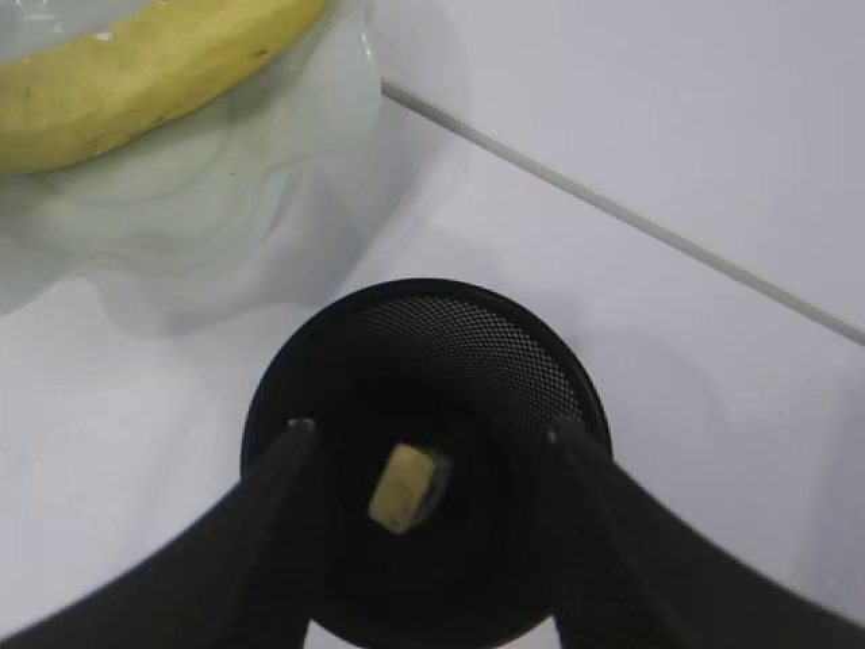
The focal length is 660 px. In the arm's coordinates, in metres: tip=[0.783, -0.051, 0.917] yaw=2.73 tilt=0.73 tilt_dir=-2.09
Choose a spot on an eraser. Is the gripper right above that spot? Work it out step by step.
Eraser: at (403, 488)
Going straight down, the gripper lands at: (396, 465)
Gap right in the image ≈ 0.002 m
Gap up in the image ≈ -0.007 m
Image right, in the arm's axes = (cos(yaw), sin(yaw)) = (cos(2.73), sin(2.73)) = (-0.916, 0.400)
Image up, in the arm's axes = (-sin(yaw), cos(yaw)) = (-0.400, -0.916)
Move = gap right · image right + gap up · image up = 0.002 · (-0.916, 0.400) + (-0.007) · (-0.400, -0.916) = (0.001, 0.007) m
Target = tip + move = (0.783, -0.051) + (0.001, 0.007) = (0.784, -0.044) m
Length of the move = √(0.001² + 0.007²) = 0.007 m
Lined up (within 0.02 m)? 0.007 < 0.02, so yes
